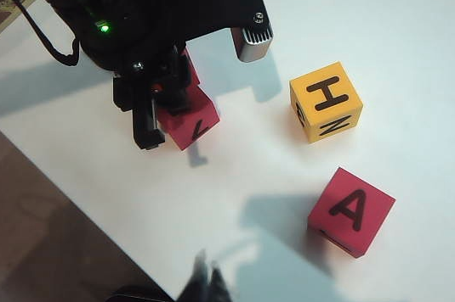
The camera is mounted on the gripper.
### Fingertips: closer than 0.5 m to the yellow block near (326, 102)? Write 1 for yes and 0 for no.
1

